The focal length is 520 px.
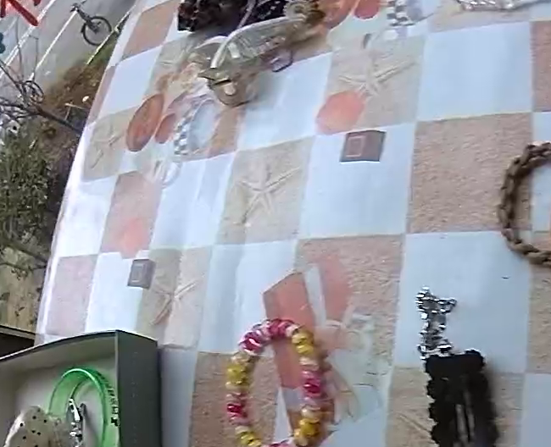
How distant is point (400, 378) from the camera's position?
23.2cm

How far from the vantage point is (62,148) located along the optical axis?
3.324m

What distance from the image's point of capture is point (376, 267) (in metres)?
0.260

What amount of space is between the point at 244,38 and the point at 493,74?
17.9cm

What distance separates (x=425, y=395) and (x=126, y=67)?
0.418m

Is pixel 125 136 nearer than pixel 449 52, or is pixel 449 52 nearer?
pixel 449 52

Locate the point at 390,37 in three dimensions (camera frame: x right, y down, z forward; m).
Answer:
(0.066, -0.121, 0.314)

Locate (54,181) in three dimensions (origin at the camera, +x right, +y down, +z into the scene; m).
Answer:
(-1.510, -0.331, 3.320)

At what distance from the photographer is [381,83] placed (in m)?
0.303

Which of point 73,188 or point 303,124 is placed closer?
point 303,124

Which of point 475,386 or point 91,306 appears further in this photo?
point 91,306

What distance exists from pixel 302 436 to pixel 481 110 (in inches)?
7.63

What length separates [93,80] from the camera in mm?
3074

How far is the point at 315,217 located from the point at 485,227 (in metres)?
0.097

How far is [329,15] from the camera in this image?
355 millimetres

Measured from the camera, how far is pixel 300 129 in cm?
32.6

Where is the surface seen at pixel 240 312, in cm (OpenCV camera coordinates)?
(-2.1, 5.1, 30.2)

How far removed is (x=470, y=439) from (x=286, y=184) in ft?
0.597

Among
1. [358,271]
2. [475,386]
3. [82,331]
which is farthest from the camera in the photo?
[82,331]

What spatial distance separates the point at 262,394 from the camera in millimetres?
274

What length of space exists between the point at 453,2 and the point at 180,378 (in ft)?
0.953

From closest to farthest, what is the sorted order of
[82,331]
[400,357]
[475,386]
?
[475,386], [400,357], [82,331]

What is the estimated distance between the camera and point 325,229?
0.942ft
